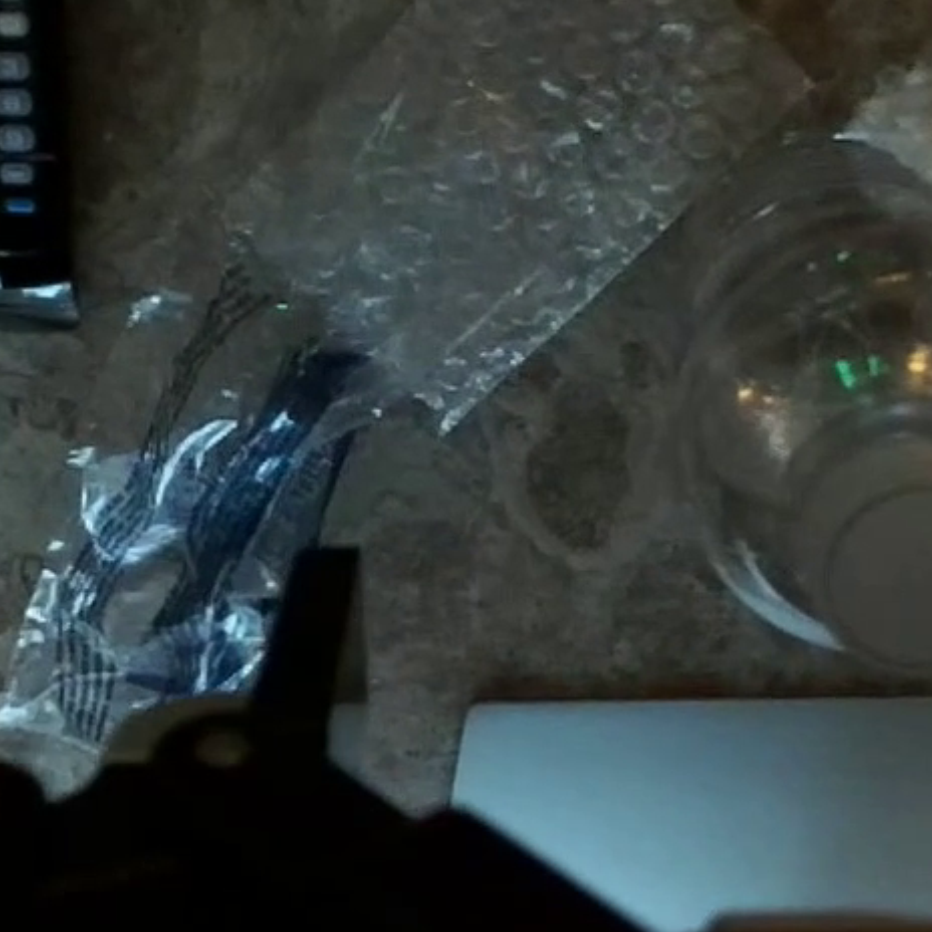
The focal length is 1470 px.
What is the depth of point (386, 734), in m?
0.43
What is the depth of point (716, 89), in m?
0.35
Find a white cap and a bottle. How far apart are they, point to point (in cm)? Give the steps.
White cap: pixel (914, 517), depth ≈ 17.9 cm
Bottle: pixel (888, 376), depth ≈ 20.9 cm
Gap in the image plane ≈ 1.8 cm
Depth gap = 20.9 - 17.9 = 3.0 cm
Straight-line distance = sqrt(gap in the image plane^2 + depth gap^2) = sqrt(1.8^2 + 3.0^2) = 3.5 cm
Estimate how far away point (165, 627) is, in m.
0.37
